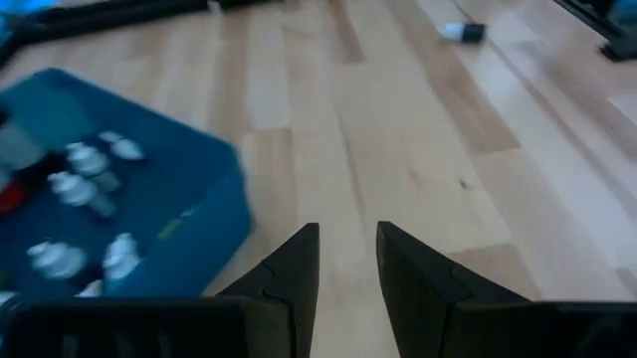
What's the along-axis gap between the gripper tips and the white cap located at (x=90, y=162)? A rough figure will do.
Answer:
15 centimetres
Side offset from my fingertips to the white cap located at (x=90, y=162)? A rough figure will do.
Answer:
19 centimetres to the left
